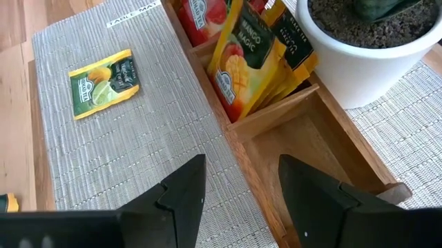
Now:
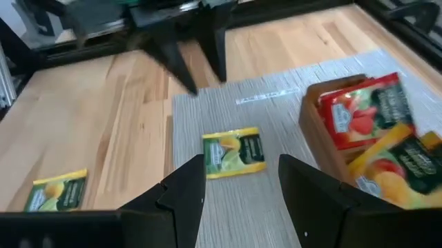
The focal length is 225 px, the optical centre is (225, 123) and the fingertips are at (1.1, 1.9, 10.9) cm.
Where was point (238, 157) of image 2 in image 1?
[109, 87]
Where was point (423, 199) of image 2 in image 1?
[258, 73]
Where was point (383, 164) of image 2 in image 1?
[229, 49]
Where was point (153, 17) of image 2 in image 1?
out of view
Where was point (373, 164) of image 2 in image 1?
[224, 53]
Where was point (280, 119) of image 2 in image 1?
[155, 33]
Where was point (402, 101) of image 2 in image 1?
out of view
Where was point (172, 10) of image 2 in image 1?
out of view
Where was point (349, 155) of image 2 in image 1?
[206, 49]
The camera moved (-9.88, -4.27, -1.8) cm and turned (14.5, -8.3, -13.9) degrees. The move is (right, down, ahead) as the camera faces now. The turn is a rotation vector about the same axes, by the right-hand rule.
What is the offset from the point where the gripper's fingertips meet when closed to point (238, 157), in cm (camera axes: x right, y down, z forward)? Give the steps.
Same point in image 1: (109, 87)
Lens distortion: small
Corrected for the turn = (109, 87) rotated by (-14.5, 8.3, 13.9) degrees = (154, 123)
Shift in x = 154 - 238 = -84 px
Pixels from centre = 154 - 225 = -71 px
Depth = (focal length * move right - pixels from centre * move ahead) / shift = (225 * (-9.88) - (-71) * (-1.8)) / (-84) = (-2223 - 127.8) / (-84) = -2350.8 / (-84) = 28.0 cm
Right of the camera = (x - centre x) * depth / focal length = (238 - 225) * 28.0 / 225 = 1.6 cm
Down from the camera = (y - centre y) * depth / focal length = (157 - 123) * 28.0 / 225 = 4.2 cm
From the fingertips = (right, down, depth) - fingertips = (1.6, 4.2, 28.0) - (1.1, 1.9, 10.9) = (0.5, 2.3, 17.1) cm
Would the fingertips close on that exact spot? no
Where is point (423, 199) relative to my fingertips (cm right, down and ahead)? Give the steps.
Same point in image 1: (258, 73)
Lens distortion: small
Corrected for the turn = (258, 73) rotated by (-14.5, 8.3, 13.9) degrees = (296, 143)
Shift in x = 296 - 423 = -127 px
Pixels from centre = 296 - 225 = 71 px
Depth = (focal length * move right - pixels from centre * move ahead) / shift = (225 * (-9.88) - 71 * (-1.8)) / (-127) = (-2223 - (-127.8)) / (-127) = -2095.2 / (-127) = 16.5 cm
Right of the camera ≈ 14.7 cm
Down from the camera ≈ 5.6 cm
From the fingertips = (right, down, depth) - fingertips = (14.7, 5.6, 16.5) - (1.1, 1.9, 10.9) = (13.6, 3.7, 5.6) cm
Would the fingertips close on that exact spot? no
